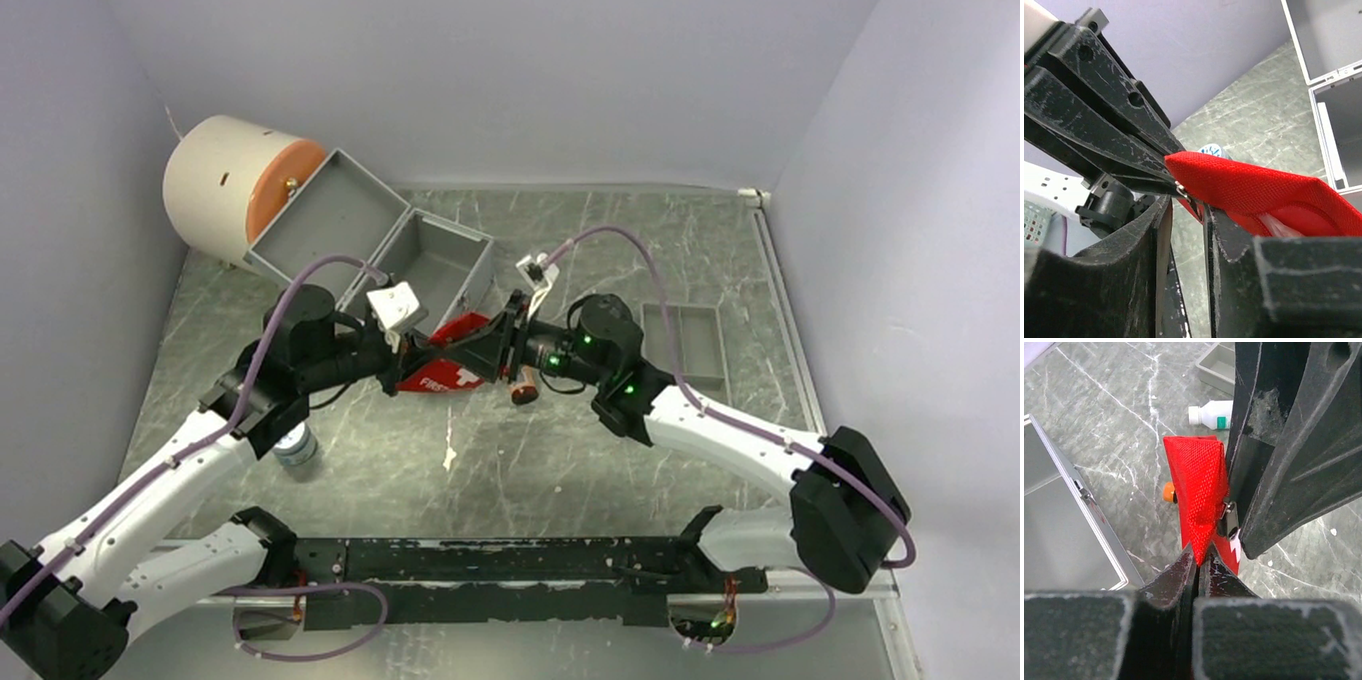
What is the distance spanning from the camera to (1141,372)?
1.776ft

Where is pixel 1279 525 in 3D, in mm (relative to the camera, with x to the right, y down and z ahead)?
(35, 6, 110)

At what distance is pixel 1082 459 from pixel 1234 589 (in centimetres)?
44.3

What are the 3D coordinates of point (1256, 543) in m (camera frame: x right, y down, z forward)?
(0.026, 0.013, 0.110)

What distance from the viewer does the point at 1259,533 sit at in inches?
4.26

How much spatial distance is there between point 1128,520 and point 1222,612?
0.395 m

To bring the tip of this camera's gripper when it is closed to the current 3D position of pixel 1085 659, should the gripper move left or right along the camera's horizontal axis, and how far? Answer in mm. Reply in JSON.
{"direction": "left", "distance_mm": 25}

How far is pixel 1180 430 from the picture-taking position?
1.567ft

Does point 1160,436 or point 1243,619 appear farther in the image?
point 1160,436

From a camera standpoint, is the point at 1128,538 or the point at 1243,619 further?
the point at 1128,538

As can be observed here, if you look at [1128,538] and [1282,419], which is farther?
[1128,538]

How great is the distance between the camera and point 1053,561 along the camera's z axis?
395mm

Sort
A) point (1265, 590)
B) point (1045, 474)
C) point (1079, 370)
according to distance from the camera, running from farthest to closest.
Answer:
point (1079, 370)
point (1045, 474)
point (1265, 590)

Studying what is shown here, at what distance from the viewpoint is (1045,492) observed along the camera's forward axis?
439 millimetres

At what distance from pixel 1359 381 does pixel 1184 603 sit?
10.2 cm

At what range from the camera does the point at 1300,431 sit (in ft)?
0.311

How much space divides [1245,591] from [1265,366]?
94 mm

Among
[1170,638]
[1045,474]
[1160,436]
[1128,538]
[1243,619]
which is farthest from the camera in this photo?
[1160,436]

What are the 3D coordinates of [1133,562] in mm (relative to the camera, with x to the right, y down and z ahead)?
(-83, 72, 389)

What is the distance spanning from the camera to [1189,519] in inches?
4.58

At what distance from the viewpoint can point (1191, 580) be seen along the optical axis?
0.300ft

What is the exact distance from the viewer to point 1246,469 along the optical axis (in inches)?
5.08

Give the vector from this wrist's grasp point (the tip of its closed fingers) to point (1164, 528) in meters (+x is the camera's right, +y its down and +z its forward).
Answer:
(-0.054, 0.005, 0.258)

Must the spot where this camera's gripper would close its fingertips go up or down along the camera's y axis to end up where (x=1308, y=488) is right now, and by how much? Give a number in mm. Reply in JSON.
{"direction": "up", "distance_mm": 29}

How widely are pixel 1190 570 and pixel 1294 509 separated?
5.0cm

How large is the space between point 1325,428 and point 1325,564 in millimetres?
317

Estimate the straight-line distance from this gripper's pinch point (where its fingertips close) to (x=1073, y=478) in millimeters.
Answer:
231
